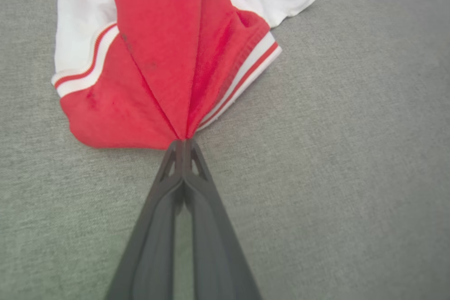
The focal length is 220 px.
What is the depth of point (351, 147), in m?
0.146
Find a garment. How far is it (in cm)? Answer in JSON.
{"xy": [168, 45], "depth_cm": 12.2}
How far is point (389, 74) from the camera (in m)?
0.180
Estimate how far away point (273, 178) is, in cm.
13.0
